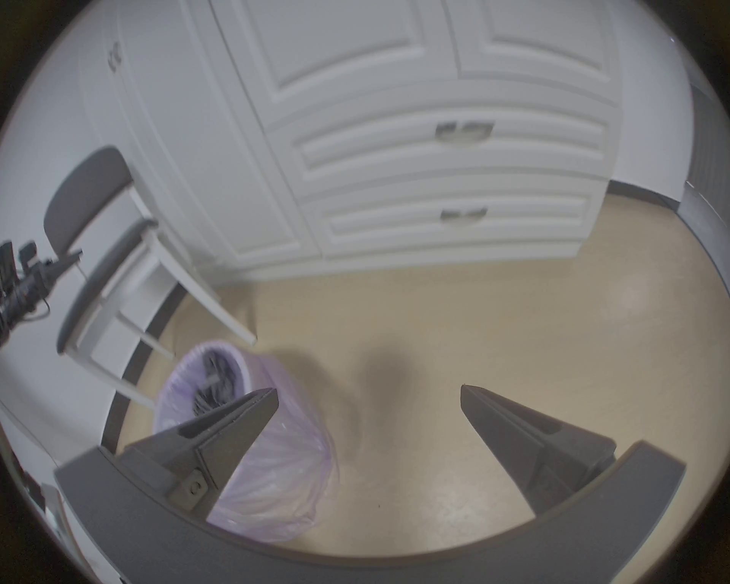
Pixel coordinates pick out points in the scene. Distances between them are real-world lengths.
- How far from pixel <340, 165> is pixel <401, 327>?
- 38.7 cm
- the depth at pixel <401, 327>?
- 46.0 cm
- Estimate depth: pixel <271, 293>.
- 68.2 cm
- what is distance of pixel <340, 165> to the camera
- 37.0 cm
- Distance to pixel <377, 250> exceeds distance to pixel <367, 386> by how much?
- 14.1 cm
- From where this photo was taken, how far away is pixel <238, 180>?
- 41.3 cm
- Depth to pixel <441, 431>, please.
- 29.6 cm
